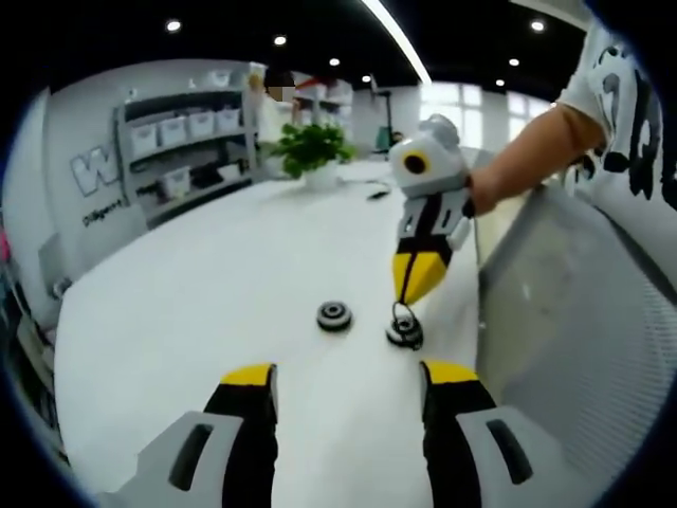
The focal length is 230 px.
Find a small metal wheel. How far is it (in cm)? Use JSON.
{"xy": [334, 316], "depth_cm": 25.9}
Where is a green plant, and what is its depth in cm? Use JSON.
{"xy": [307, 147], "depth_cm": 78.6}
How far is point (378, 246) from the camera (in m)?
0.45
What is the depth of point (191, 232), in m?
0.63
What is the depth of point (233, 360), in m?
0.22
